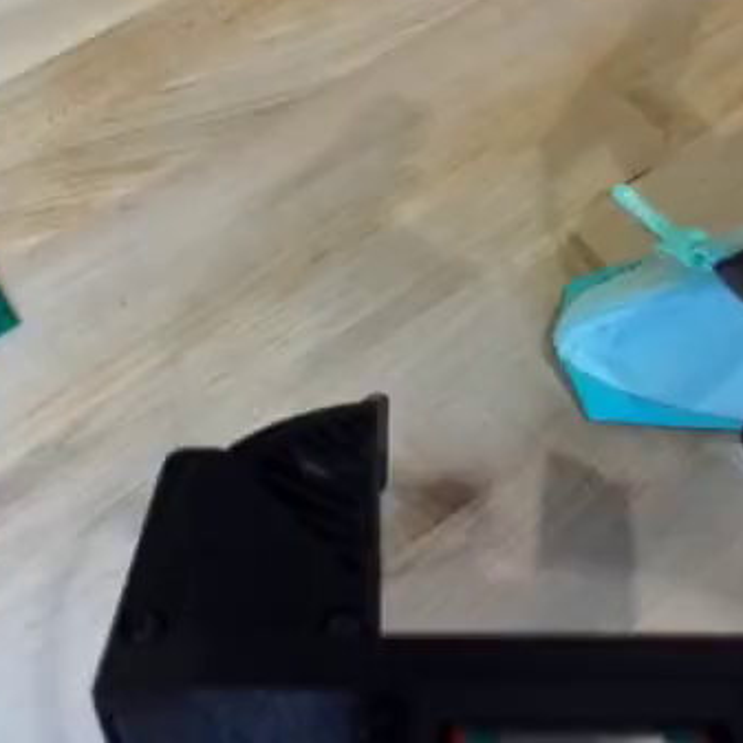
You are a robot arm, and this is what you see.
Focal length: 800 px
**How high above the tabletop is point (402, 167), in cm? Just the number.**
0.0

